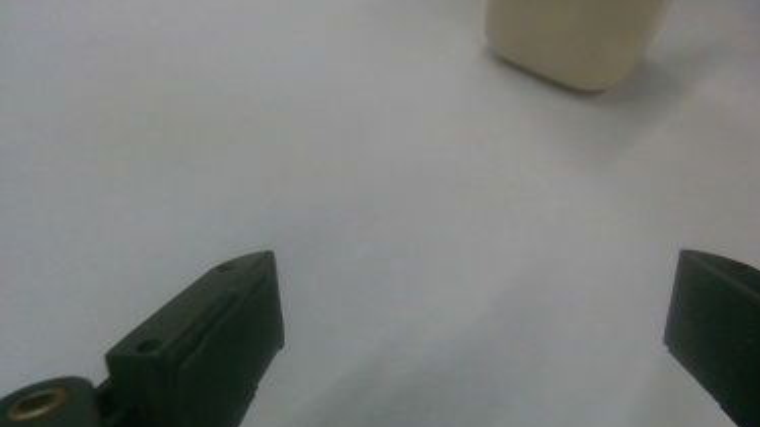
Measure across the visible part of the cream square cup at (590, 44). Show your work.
Physical span ≈ 7.8 cm
Endpoints: (488, 44), (649, 44)
Span in pixels = 649 - 488 = 161 px
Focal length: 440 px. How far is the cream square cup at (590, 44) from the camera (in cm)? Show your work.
Depth = focal length × physical span / span in pixels = 440 × 7.8 / 161 = 21.3 cm
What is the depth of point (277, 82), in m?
0.22
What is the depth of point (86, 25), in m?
0.24
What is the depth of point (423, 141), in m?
0.20
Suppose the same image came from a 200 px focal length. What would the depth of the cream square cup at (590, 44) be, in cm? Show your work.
Depth = focal length × physical span / span in pixels = 200 × 7.8 / 161 = 9.7 cm
